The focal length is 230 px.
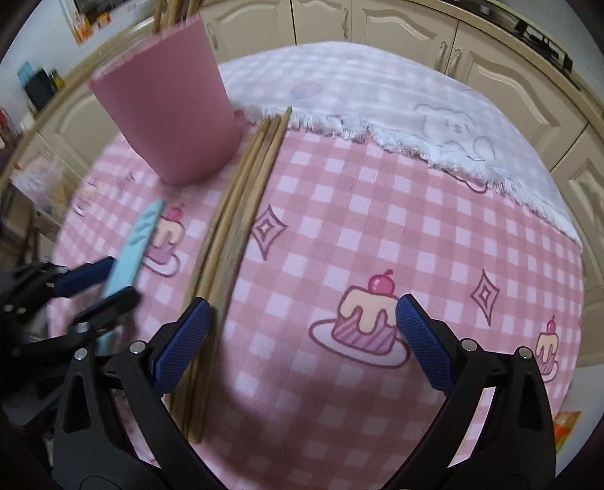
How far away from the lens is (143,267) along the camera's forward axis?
136mm

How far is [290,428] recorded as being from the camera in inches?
3.58

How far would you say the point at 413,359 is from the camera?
0.101 metres

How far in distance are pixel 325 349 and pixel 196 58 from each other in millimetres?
177

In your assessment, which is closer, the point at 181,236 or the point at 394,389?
the point at 394,389

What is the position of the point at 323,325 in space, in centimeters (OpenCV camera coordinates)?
(1.0, 4.9, 11.5)

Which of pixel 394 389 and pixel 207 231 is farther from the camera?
pixel 207 231

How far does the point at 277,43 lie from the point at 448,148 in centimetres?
117.5

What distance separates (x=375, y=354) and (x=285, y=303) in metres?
0.056

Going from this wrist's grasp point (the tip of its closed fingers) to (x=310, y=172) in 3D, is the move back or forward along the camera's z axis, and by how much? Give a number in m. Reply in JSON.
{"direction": "forward", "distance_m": 0.026}

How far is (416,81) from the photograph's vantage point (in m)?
0.197

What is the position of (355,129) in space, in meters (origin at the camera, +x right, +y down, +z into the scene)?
(0.040, -0.078, 0.164)

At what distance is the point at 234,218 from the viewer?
144mm

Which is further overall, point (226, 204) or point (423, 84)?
point (423, 84)

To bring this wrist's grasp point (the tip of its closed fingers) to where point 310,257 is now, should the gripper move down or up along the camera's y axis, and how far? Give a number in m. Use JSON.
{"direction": "up", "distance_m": 0.022}

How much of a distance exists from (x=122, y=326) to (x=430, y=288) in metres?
0.205

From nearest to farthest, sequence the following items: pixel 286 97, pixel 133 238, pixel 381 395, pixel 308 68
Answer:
pixel 381 395, pixel 133 238, pixel 286 97, pixel 308 68

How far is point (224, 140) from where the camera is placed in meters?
0.156

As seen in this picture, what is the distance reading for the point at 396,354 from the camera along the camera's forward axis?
0.341 feet

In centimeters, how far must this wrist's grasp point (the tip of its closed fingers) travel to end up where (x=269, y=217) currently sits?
5.3

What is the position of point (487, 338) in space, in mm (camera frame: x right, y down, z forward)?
(112, 65, 98)

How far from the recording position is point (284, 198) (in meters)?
0.148

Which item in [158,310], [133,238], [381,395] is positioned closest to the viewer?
[381,395]

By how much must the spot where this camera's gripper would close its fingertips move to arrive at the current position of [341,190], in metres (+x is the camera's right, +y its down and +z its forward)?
(0.023, -0.063, 0.018)

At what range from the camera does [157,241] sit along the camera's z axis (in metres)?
0.144

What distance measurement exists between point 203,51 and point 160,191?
11.5cm

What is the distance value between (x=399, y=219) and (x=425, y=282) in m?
0.042
